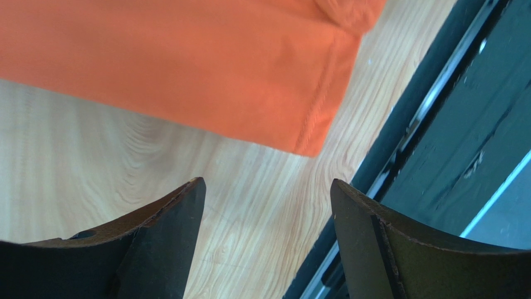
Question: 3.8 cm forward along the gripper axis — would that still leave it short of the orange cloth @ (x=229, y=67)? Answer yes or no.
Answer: yes

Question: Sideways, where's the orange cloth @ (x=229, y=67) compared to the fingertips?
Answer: 2.4 cm to the left, more or less.

